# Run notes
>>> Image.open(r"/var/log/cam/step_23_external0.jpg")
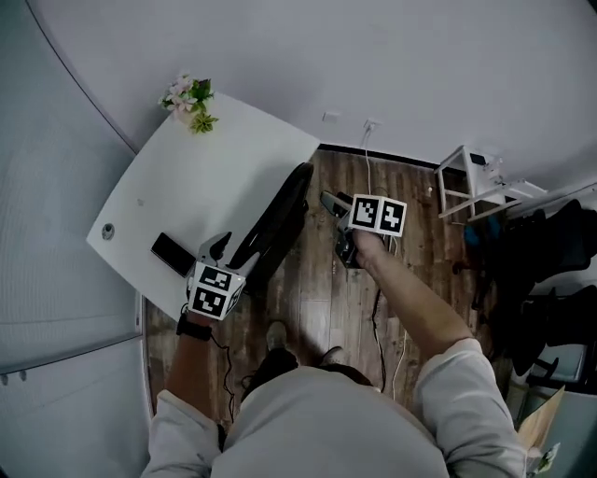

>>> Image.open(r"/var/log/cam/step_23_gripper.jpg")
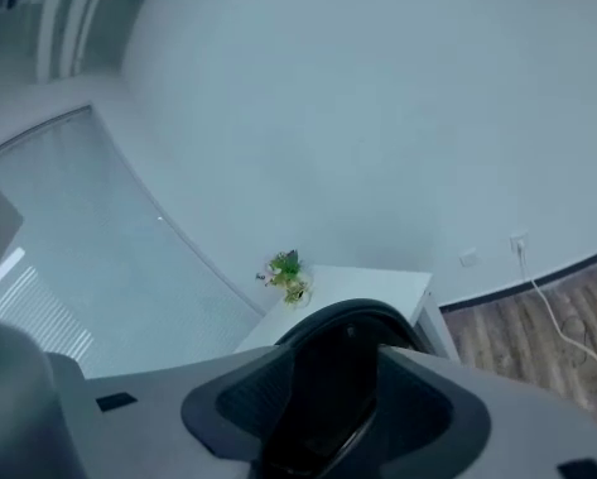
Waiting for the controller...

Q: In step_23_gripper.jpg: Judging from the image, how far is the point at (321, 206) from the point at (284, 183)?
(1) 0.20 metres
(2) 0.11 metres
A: 1
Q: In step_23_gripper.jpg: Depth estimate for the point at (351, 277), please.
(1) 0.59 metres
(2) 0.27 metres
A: 1
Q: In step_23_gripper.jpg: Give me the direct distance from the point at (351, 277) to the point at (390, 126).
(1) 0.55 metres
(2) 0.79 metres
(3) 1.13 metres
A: 1
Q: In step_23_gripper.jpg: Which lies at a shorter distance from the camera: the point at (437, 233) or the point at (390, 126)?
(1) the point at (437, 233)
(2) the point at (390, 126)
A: 2
